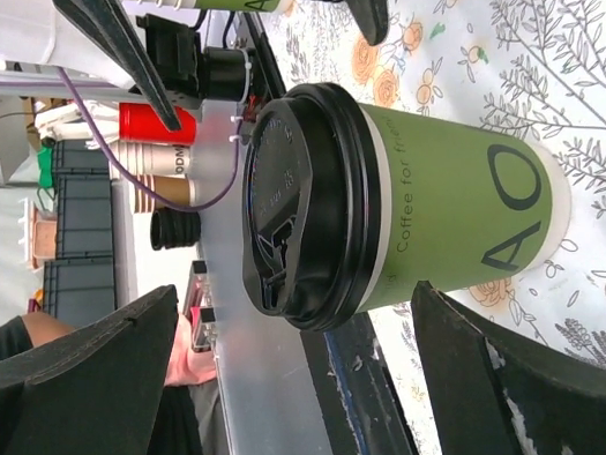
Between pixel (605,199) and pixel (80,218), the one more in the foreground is pixel (605,199).
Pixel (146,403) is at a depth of 12 cm.
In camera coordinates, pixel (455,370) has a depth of 11 cm.
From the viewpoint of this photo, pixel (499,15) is 22 cm away.
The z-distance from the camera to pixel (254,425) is 63 cm.
